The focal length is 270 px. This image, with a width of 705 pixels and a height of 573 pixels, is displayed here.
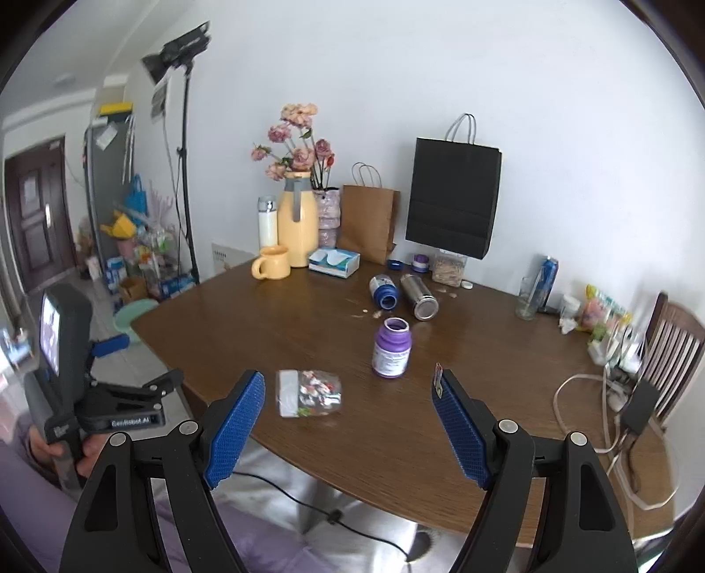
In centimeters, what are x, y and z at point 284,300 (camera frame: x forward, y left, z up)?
(69.0, 16.7, -0.2)

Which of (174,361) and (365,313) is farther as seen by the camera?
(365,313)

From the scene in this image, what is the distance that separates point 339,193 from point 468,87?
1.974ft

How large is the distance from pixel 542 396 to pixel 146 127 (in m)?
2.997

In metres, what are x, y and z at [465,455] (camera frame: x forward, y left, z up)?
(0.075, -0.039, -0.053)

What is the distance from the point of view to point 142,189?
1873 mm

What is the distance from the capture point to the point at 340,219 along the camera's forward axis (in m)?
0.993

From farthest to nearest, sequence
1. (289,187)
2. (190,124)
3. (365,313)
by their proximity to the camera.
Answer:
1. (190,124)
2. (289,187)
3. (365,313)

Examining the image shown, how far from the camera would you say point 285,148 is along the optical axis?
1.015 meters

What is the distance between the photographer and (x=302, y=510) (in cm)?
34.4

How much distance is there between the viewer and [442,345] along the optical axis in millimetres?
561

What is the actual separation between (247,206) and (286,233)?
607 mm

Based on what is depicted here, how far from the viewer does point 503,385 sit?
45.0 centimetres

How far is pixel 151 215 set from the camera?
1902mm

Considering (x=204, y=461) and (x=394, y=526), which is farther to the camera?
(x=394, y=526)

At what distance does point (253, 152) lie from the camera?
2.890 feet

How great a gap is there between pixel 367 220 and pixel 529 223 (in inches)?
21.70

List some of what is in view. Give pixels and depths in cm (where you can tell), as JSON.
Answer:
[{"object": "purple bottle", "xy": [392, 348], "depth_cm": 43.6}, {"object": "yellow jug", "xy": [298, 221], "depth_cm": 79.0}, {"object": "yellow mug", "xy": [271, 263], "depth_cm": 76.6}, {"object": "chair", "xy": [674, 353]}, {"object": "tissue box", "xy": [334, 261], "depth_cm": 79.0}]
